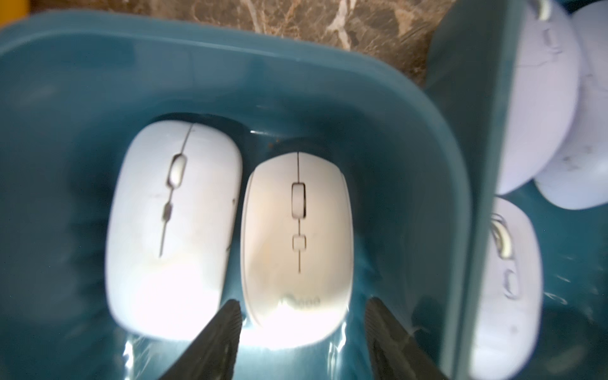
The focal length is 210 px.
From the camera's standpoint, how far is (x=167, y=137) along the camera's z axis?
10.2 cm

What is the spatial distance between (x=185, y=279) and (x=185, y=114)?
0.078 m

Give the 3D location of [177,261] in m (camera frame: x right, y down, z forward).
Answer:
(-0.059, 0.032, 0.101)

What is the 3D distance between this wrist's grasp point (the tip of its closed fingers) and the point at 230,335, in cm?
3.1

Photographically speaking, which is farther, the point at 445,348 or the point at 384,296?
the point at 384,296

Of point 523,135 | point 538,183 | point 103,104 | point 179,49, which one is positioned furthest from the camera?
point 538,183

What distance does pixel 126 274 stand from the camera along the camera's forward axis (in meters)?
0.099

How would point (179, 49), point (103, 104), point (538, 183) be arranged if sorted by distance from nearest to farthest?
point (179, 49)
point (103, 104)
point (538, 183)

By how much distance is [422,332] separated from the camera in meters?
0.085

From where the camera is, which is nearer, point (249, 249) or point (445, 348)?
point (445, 348)

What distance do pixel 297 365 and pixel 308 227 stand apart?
0.095 m

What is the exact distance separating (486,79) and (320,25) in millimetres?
91

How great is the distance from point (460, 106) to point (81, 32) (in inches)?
4.87

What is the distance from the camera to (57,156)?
0.268 ft

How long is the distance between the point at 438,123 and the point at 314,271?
0.253ft

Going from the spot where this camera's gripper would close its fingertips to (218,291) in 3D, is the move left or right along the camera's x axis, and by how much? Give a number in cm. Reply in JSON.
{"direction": "left", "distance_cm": 4.4}

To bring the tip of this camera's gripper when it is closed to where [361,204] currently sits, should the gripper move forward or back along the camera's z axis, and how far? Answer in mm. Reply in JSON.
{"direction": "forward", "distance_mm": 30}

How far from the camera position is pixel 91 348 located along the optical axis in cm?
11.1

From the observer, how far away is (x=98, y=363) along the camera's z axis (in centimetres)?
11.6

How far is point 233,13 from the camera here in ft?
0.395

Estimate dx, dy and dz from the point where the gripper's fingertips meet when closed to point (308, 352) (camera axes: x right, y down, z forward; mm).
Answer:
(3, 48, 43)

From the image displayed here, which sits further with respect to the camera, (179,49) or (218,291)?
(218,291)

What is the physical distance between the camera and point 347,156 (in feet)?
0.399

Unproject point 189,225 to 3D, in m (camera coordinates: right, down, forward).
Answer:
(-0.054, 0.016, 0.101)

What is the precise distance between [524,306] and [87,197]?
213 mm

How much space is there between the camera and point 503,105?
68 mm

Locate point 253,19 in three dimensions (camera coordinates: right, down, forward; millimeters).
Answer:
(-28, -90, 121)
